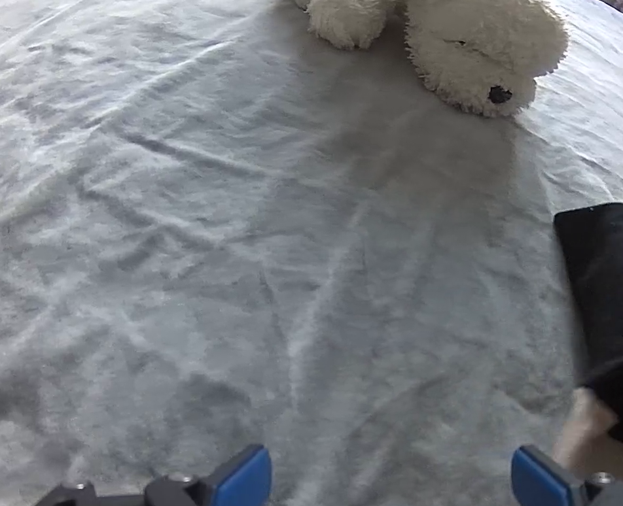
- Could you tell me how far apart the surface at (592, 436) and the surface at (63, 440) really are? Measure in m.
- Approximately 0.215 m
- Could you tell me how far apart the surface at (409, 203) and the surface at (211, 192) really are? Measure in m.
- Approximately 0.106 m
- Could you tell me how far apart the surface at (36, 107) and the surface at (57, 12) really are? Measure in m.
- Approximately 0.163 m
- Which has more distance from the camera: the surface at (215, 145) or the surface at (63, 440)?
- The surface at (215, 145)
